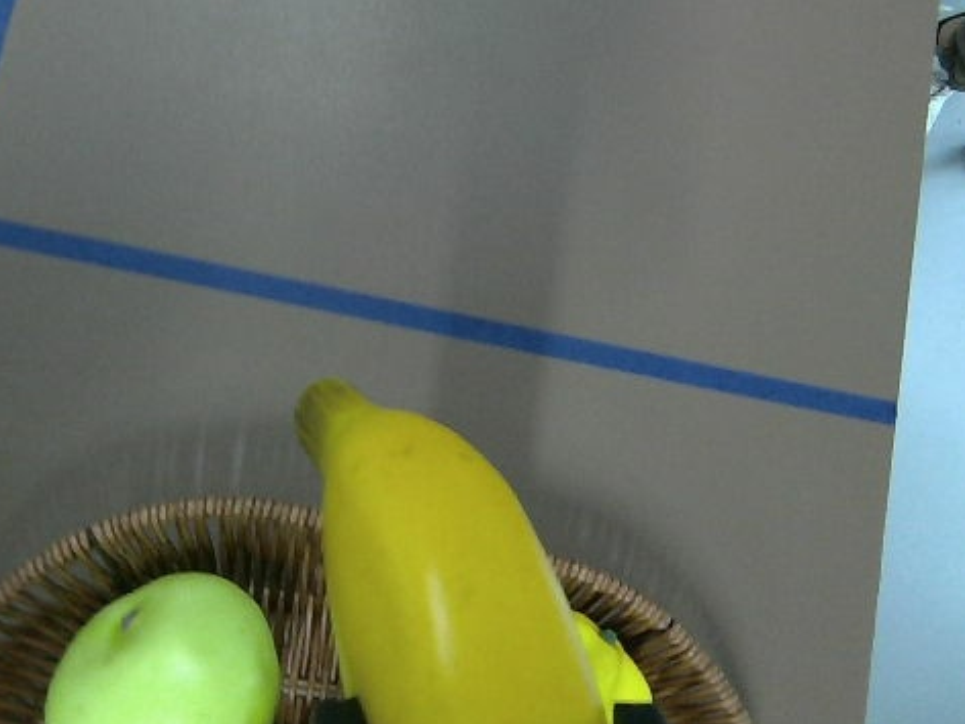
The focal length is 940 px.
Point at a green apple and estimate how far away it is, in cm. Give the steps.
Location: (160, 659)
Opposite edges: (66, 652), (277, 652)
Span in pixels = 277 - 66 = 211 px
Actual span ~ 7.1 cm
Depth = focal length * actual span / span in pixels = 940 * 7.1 / 211 = 31.6 cm
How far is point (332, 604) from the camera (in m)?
0.16
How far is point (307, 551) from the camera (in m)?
0.34
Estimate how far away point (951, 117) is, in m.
1.37
